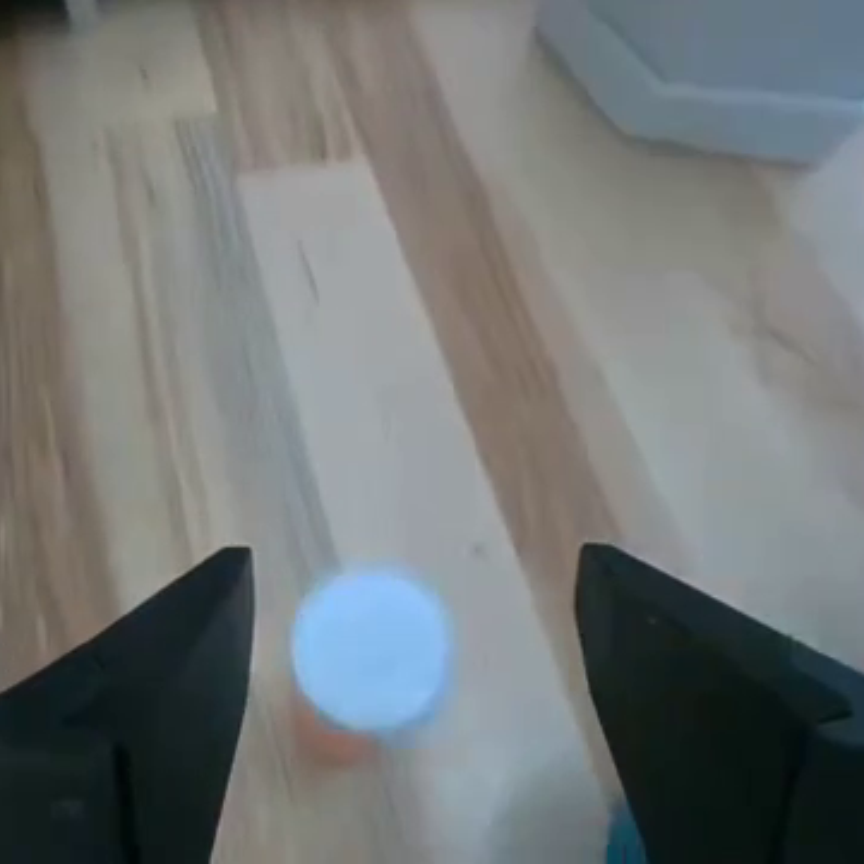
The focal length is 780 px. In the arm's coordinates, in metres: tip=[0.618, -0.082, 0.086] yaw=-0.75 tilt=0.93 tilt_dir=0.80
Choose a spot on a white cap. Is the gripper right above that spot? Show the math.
White cap: pixel (375, 627)
Going straight down, the gripper lands at: (387, 602)
Offset right in the image ≈ -0.002 m
Offset up in the image ≈ -0.003 m
Image right, in the arm's axes = (cos(yaw), sin(yaw)) = (cos(-0.75), sin(-0.75)) = (0.732, -0.682)
Image up, in the arm's axes = (-sin(yaw), cos(yaw)) = (0.682, 0.732)
Move = offset right × image right + offset up × image up = -0.002 × (0.732, -0.682) + (-0.003) × (0.682, 0.732) = (-0.004, -0.001) m
Goal = tip + move = (0.618, -0.082) + (-0.004, -0.001) = (0.614, -0.083) m
Length of the move = √((-0.004)² + (-0.001)²) = 0.004 m
Lined up (within 0.02 m)? 0.004 < 0.02, so yes
